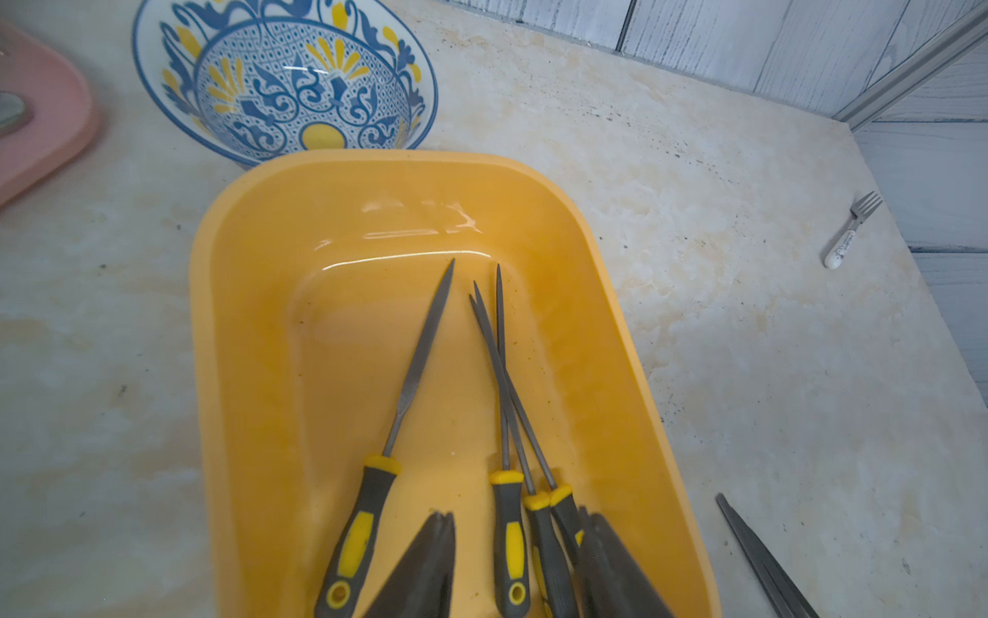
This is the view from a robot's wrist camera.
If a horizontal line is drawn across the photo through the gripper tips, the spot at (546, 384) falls above it.
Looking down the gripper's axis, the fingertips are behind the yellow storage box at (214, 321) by 0.034 m.
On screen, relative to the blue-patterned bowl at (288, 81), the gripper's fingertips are lower.
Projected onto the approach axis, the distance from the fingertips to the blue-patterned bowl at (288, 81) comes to 0.171 m.
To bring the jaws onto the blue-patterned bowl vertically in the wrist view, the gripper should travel 0.114 m up.
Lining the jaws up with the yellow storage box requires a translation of 0.091 m to the left and 0.039 m up.
